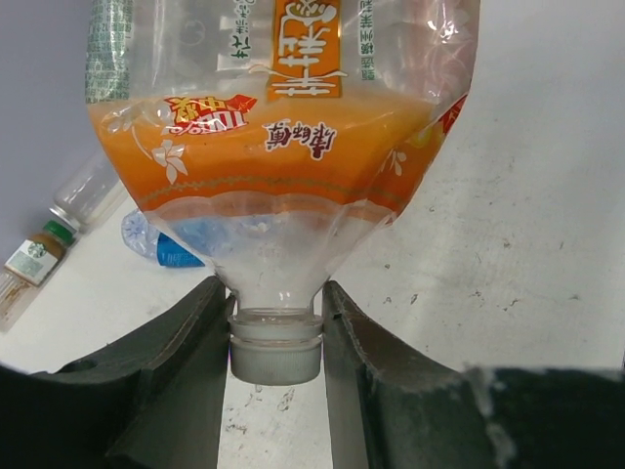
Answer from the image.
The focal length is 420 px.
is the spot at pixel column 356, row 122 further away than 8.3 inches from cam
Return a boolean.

False

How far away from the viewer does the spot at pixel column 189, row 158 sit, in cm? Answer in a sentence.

The distance from the camera to the spot at pixel column 189, row 158 is 11 centimeters.

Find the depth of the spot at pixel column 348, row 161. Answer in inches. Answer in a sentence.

From where the picture was taken, the spot at pixel column 348, row 161 is about 4 inches away.

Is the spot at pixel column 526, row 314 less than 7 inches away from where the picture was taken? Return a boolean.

False

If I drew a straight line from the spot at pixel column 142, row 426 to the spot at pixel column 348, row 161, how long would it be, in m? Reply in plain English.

Straight-line distance, the spot at pixel column 142, row 426 to the spot at pixel column 348, row 161: 0.08 meters.

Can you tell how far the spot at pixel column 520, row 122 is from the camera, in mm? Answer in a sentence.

From the lens, the spot at pixel column 520, row 122 is about 468 millimeters away.

